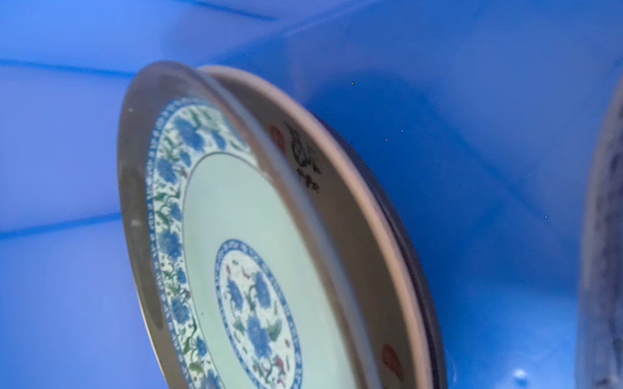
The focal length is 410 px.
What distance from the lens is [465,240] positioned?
4.59 inches

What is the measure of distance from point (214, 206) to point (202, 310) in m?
0.051

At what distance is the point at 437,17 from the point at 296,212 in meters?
0.070

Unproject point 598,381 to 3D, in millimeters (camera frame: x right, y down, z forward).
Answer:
(58, 35, 75)

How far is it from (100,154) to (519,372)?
18.6 centimetres

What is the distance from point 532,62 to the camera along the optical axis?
99 mm

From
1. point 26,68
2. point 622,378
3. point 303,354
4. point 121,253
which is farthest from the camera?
point 121,253

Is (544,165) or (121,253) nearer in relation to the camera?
(544,165)

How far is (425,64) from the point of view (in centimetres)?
11.9

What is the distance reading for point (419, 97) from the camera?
12.2cm

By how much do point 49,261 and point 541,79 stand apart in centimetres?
19.2

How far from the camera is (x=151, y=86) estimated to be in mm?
129

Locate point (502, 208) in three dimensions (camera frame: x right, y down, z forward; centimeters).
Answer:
(5.2, 0.4, 10.8)

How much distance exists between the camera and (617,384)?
0.074 m

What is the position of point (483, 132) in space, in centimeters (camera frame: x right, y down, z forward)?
(4.7, -1.6, 10.9)

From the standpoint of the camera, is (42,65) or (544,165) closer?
(544,165)

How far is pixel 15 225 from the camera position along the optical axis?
17.6cm

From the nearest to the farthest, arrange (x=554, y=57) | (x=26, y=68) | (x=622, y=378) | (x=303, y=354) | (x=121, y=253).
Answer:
(x=622, y=378), (x=554, y=57), (x=303, y=354), (x=26, y=68), (x=121, y=253)

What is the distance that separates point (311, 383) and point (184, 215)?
2.95 inches

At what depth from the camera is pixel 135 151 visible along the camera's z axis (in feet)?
0.518

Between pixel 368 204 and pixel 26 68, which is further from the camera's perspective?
pixel 26 68

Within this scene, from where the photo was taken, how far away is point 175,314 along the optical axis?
18.3 centimetres

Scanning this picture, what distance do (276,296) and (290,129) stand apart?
0.053m
